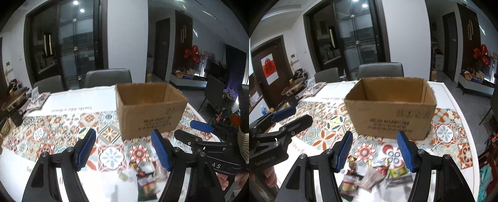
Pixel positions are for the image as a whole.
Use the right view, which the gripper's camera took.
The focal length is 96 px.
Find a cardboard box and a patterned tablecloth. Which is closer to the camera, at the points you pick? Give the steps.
Cardboard box: pixel (390, 108), depth ≈ 21.5 cm
Patterned tablecloth: pixel (323, 136), depth ≈ 34.7 cm
Comparison: 21.5 < 34.7
Closer to the camera: cardboard box
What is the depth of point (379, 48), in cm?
127.2
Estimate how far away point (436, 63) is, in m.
2.651
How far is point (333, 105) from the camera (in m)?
0.519
